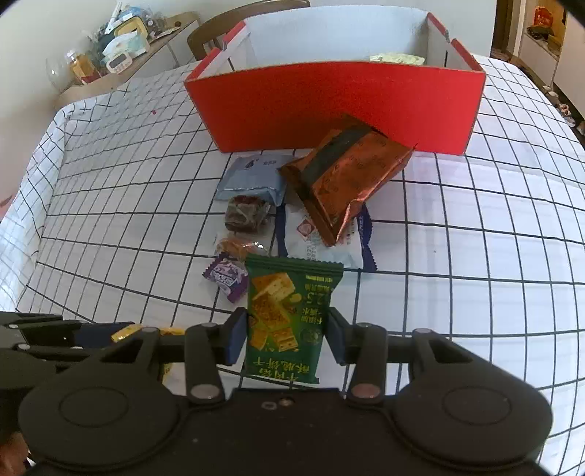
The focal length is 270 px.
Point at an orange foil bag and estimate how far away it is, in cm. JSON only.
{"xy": [347, 183], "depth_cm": 19.3}
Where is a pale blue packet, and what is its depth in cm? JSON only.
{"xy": [252, 176], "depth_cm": 25.3}
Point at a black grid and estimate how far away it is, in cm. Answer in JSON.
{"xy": [110, 205], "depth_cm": 32.1}
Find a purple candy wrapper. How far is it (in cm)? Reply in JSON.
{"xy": [227, 278], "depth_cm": 21.8}
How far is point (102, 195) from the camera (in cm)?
33.8
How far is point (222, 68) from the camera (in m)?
0.268
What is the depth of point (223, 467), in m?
0.035
